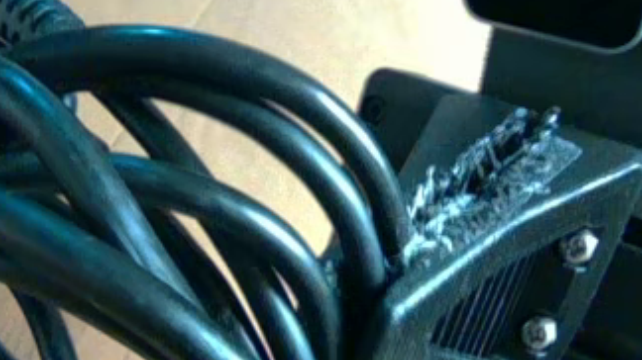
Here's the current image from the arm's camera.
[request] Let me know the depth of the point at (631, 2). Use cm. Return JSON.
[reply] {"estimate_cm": 13.9}
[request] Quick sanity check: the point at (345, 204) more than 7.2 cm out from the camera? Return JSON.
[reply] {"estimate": true}
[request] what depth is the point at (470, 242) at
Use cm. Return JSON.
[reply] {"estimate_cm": 10.8}
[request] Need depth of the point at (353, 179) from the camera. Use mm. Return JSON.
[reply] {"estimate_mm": 99}
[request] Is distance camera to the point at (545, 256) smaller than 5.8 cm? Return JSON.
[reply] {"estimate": false}
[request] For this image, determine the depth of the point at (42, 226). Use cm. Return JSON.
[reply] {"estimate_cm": 7.8}
